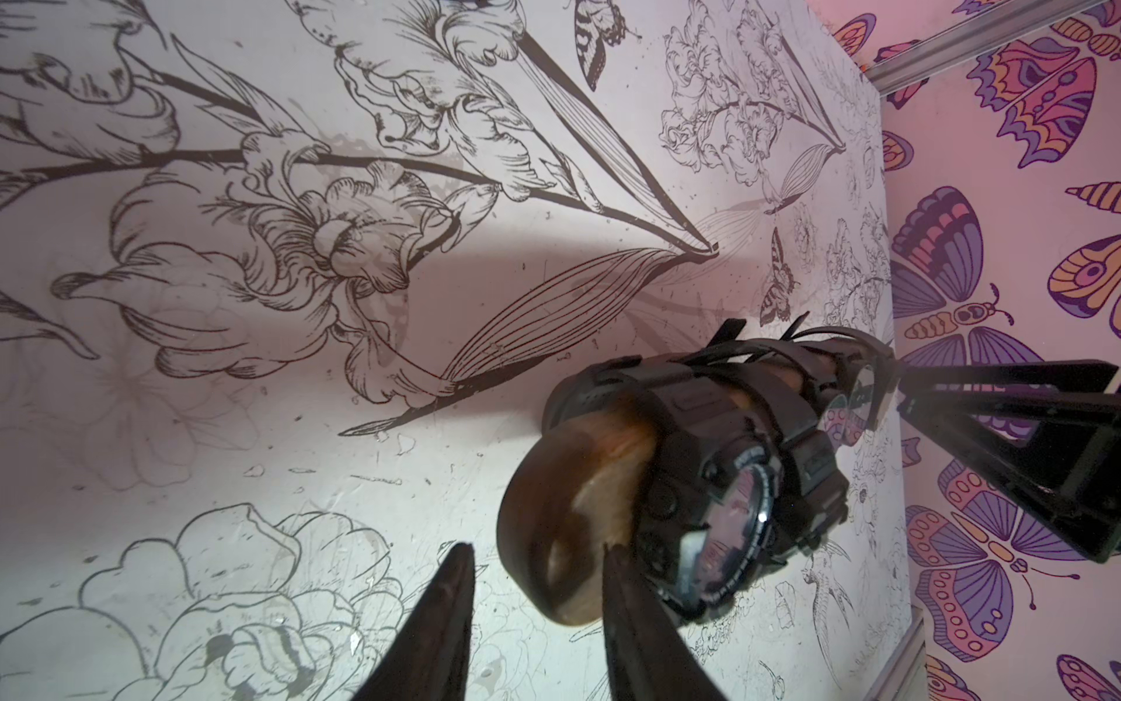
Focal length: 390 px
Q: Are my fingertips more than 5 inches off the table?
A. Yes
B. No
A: B.
